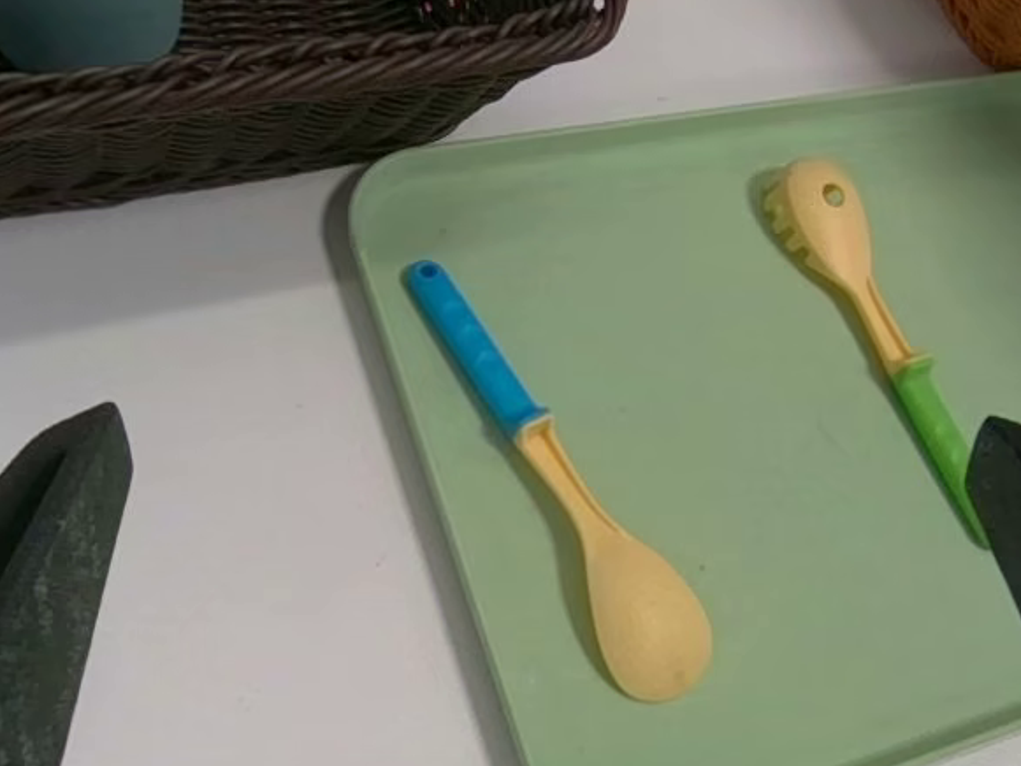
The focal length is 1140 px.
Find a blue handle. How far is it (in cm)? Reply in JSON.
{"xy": [433, 290], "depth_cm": 41.1}
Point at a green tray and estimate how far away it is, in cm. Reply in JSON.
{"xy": [691, 355], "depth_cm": 43.5}
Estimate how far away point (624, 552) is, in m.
0.38
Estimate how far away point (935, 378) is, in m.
0.46
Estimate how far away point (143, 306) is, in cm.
39.8
